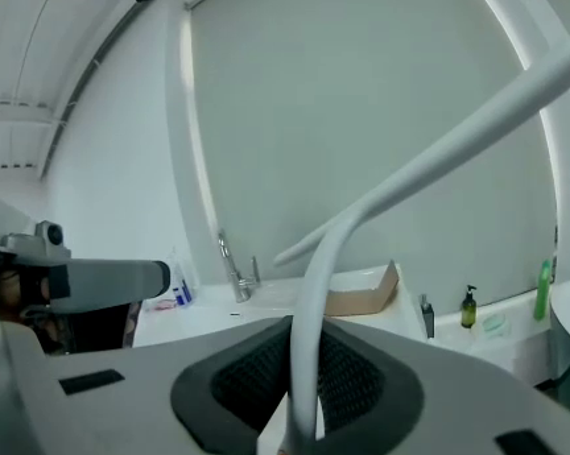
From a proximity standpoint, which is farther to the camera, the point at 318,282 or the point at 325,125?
the point at 325,125

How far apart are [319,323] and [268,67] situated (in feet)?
3.122

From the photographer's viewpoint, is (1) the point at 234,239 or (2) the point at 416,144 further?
(1) the point at 234,239

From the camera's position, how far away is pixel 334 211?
2.451ft

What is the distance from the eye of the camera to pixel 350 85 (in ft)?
1.990

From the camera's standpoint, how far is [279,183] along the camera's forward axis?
80.3 cm

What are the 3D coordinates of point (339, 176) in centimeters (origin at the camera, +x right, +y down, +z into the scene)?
(20.4, -19.3, 71.0)

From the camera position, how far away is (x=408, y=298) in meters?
0.404

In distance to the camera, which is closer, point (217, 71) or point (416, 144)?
point (416, 144)

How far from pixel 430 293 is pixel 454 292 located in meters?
0.104

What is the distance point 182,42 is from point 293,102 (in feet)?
2.668

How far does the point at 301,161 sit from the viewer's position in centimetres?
74.9

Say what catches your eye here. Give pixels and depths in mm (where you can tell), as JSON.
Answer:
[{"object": "handle", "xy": [308, 323], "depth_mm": 90}, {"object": "blade", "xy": [463, 144]}]

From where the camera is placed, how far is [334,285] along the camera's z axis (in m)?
0.589

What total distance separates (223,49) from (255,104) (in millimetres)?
388

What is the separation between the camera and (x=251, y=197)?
86.0 centimetres

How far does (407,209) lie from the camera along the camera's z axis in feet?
2.105

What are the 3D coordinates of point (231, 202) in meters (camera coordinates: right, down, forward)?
(-0.246, -0.113, 0.901)
